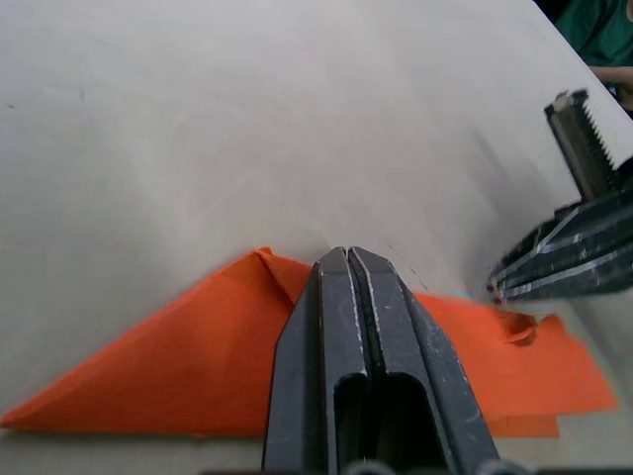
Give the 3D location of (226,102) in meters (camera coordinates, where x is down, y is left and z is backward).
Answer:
(-0.040, 0.027, -0.122)

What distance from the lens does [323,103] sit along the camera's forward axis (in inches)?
5.74

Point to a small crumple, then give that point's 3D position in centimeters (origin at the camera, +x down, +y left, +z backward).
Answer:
[519, 326], at (3.1, -6.7, -12.6)

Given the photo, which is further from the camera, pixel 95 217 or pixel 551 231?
pixel 551 231

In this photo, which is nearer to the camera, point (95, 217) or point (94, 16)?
point (95, 217)

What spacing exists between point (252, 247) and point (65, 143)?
5.0cm

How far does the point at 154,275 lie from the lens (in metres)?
0.086

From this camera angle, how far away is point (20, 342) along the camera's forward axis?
68 millimetres

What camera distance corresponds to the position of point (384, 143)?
152 millimetres

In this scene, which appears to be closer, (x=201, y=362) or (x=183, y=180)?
(x=201, y=362)

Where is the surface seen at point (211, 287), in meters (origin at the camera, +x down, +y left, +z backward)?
(0.012, 0.023, -0.086)

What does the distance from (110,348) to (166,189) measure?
40 millimetres

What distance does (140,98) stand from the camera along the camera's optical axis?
0.352 feet

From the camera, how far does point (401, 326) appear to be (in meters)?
0.066

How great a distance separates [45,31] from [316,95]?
0.084 meters

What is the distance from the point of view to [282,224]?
0.359 feet

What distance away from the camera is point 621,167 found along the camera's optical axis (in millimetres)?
154

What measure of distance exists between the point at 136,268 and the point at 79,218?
1.6cm
